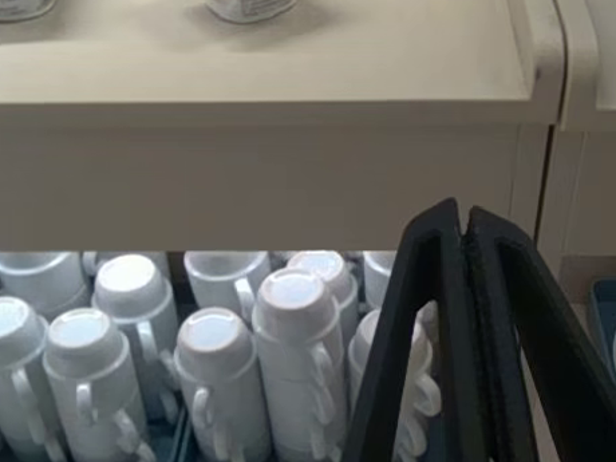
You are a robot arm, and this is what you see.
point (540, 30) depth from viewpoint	0.41m
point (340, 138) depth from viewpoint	0.44m
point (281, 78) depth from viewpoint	0.45m
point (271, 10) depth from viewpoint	0.50m
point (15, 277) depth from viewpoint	0.82m
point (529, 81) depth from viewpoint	0.42m
